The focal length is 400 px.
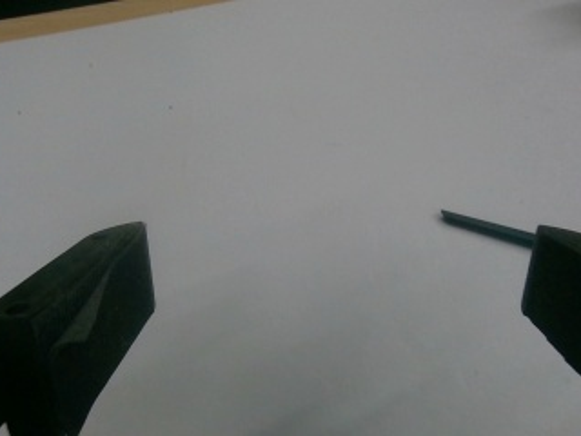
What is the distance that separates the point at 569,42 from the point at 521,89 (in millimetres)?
94

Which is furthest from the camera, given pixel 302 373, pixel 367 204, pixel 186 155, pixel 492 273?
pixel 186 155

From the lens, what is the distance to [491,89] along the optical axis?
0.259 meters

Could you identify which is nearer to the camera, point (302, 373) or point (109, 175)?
point (302, 373)

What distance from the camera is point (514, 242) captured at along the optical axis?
0.178 m

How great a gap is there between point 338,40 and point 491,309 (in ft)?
0.756

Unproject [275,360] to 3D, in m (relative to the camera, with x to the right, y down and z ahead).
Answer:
(-0.006, 0.052, 0.143)

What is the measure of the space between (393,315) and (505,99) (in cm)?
18.2

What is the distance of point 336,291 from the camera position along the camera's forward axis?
16.2 centimetres

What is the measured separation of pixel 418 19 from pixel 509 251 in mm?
238

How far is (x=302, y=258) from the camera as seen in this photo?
0.172 metres

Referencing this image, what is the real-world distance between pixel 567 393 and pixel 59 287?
161 mm

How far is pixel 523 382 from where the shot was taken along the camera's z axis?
0.453ft

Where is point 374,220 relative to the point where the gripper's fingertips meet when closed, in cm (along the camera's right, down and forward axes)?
(2.7, -0.6, 7.3)

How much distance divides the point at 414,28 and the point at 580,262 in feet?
0.961

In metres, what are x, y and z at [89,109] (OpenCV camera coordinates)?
(-0.122, -0.066, 0.242)

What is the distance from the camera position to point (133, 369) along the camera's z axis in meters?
0.141

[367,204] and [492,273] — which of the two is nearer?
[492,273]

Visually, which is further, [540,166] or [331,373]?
[540,166]

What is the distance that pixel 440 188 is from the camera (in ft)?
0.658

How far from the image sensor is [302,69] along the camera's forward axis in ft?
0.896

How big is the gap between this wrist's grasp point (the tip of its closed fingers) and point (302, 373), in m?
0.056

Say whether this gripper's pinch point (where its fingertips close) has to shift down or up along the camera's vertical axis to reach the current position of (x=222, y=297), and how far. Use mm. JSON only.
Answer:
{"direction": "down", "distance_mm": 24}

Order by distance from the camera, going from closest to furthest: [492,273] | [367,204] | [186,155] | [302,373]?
[302,373]
[492,273]
[367,204]
[186,155]

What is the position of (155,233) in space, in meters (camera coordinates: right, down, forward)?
(-0.061, 0.007, 0.181)

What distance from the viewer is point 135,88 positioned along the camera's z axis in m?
0.258

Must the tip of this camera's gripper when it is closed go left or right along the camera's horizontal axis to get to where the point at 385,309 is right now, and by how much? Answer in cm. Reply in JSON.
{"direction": "right", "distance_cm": 2.6}
